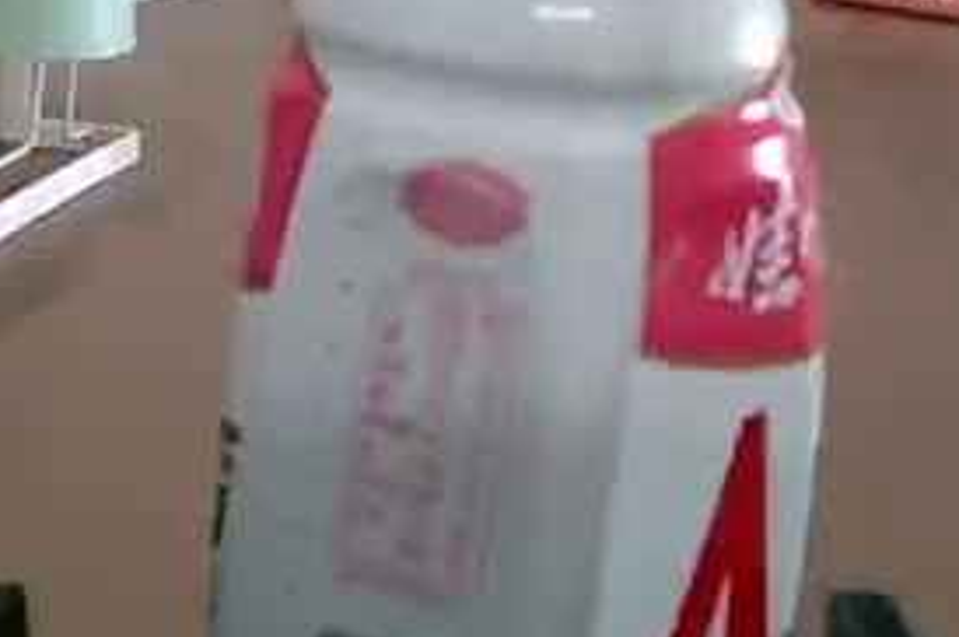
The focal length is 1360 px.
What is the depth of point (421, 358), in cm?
11.6
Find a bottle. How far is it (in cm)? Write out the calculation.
Location: (523, 463)
Opposite edges: (242, 271), (827, 327)
Apparent size = √((827 - 242)² + (327 - 271)²) = 588 px
Actual size ≈ 5.4 cm
Depth = focal length × actual size / apparent size = 1360 × 5.4 / 588 = 12.5 cm
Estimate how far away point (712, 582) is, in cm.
12.2
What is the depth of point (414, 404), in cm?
11.6
